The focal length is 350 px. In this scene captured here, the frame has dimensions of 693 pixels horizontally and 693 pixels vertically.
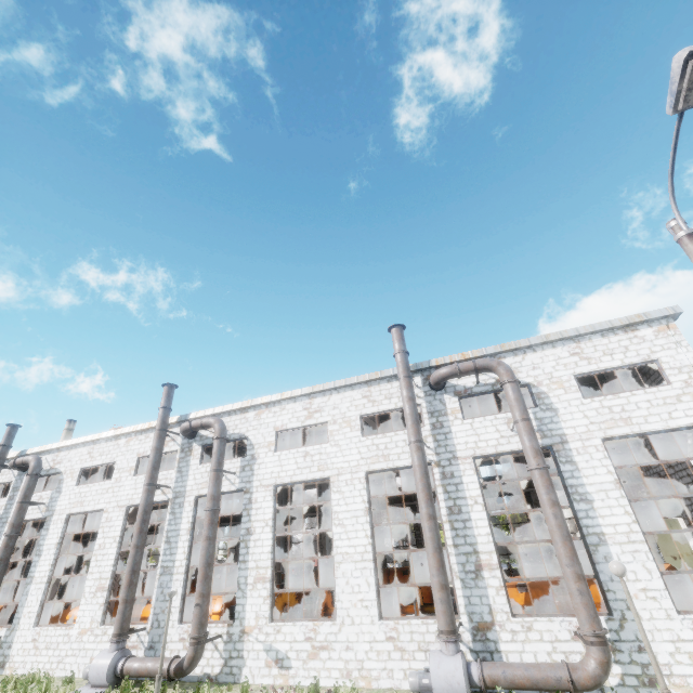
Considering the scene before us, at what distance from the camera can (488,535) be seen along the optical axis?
12.4m

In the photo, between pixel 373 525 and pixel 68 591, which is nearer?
pixel 373 525

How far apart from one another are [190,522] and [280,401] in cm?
718

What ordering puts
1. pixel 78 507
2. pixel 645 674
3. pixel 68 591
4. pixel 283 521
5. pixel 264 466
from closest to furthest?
pixel 645 674 → pixel 264 466 → pixel 78 507 → pixel 283 521 → pixel 68 591

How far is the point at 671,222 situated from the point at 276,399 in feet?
52.1

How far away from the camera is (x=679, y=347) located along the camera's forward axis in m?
13.0

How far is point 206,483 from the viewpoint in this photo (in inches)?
690

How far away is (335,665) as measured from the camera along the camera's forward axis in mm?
12297

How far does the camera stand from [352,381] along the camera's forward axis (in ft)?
55.4

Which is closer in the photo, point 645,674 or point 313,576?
point 645,674

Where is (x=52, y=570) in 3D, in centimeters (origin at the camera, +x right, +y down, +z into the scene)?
(-1580, 1202, 1862)

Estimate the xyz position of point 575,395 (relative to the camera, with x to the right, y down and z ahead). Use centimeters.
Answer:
(889, 191, 1345)

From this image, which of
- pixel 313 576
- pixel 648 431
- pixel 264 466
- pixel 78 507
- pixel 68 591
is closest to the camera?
pixel 648 431

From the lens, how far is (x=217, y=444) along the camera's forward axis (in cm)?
1681

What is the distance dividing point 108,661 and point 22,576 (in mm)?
33900

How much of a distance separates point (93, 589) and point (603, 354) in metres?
25.7

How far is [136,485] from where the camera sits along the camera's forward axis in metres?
19.0

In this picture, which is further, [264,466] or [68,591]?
[68,591]

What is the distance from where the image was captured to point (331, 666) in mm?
12320

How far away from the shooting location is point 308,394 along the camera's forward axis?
17656 mm

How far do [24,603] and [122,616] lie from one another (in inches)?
332

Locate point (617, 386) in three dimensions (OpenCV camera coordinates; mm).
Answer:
(14409, 2099, 18406)

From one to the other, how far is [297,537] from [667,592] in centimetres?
5428
